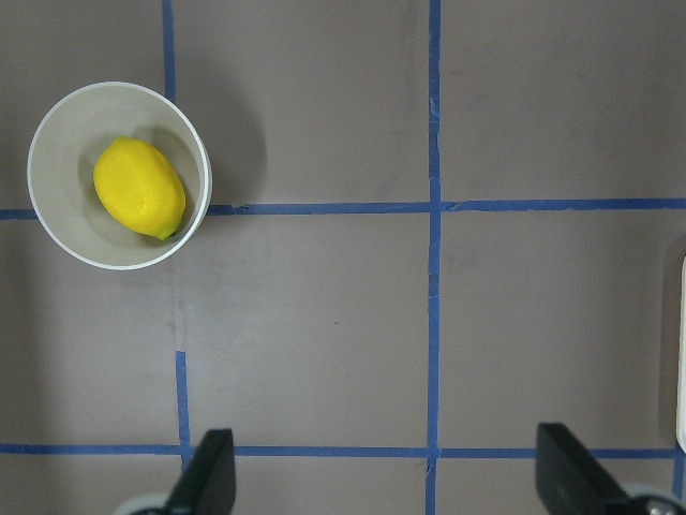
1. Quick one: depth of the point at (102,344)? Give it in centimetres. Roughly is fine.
49 cm or so.
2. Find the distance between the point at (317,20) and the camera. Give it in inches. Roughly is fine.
It's about 18 in away.
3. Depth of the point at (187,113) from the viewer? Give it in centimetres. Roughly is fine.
I'd say 46 cm.
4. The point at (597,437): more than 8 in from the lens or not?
Yes.
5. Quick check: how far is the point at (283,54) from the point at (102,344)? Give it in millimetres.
Just about 331 mm.
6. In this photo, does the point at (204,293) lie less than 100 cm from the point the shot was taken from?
Yes.
